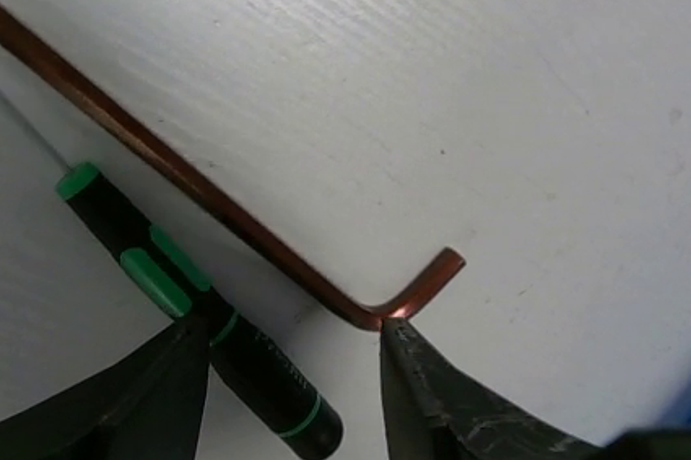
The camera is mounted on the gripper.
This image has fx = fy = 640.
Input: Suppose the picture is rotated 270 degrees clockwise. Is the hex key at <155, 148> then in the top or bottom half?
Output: bottom
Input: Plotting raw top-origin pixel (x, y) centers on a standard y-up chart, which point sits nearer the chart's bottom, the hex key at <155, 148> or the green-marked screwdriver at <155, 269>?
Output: the hex key
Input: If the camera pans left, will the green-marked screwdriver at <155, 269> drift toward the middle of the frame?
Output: yes
